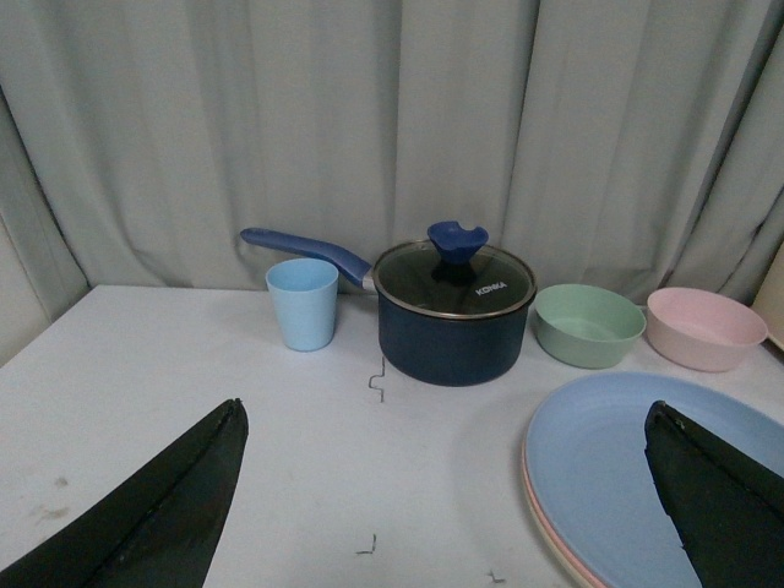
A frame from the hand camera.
### How far back from the lens is the light blue plate at pixel (592,483)?
About 38.9 centimeters.

### Where does the light blue plate at pixel (592,483) sit, left or right, with respect to the gripper?
Right.

### How far do you have to raise or lower the gripper, in its own frame, to point straight at the light blue plate at pixel (592,483)?
25.2 centimeters down.

